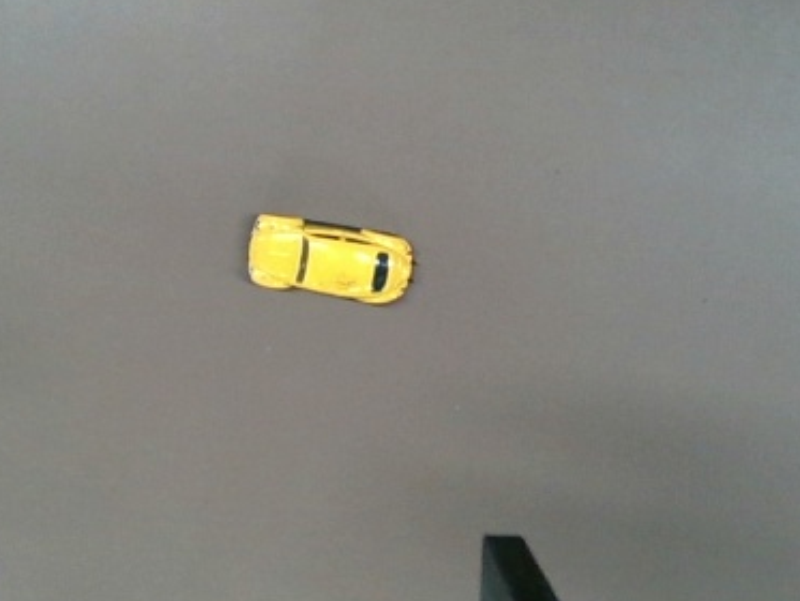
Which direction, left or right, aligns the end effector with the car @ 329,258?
Right.
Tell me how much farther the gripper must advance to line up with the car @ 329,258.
The car @ 329,258: 360 millimeters.
